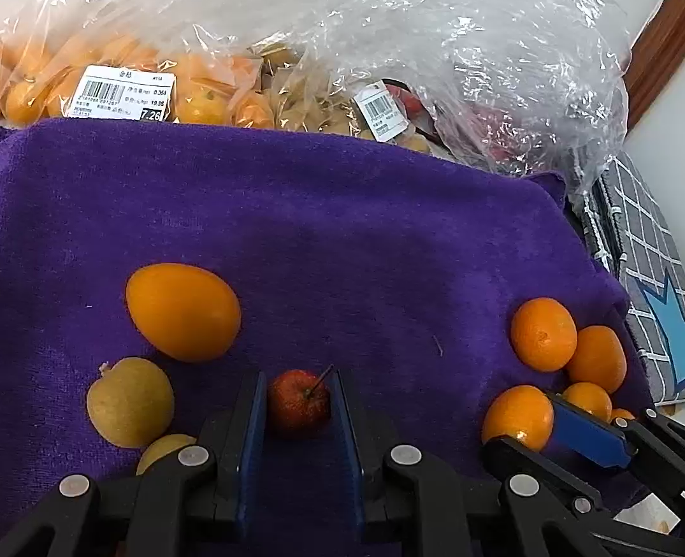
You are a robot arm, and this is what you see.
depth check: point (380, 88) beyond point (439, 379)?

Yep

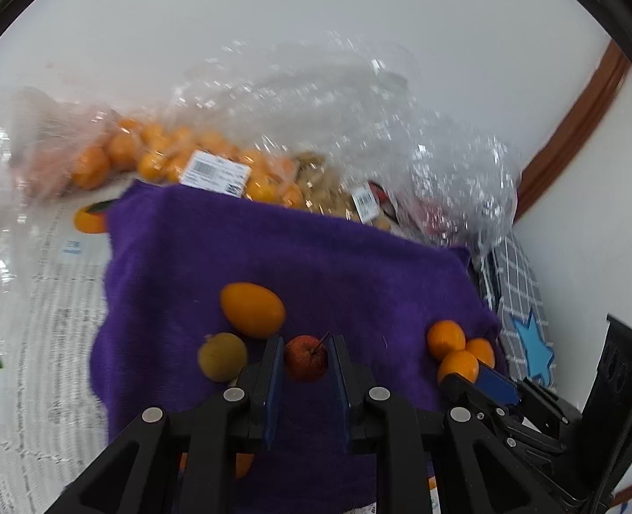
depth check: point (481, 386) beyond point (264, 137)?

Nope

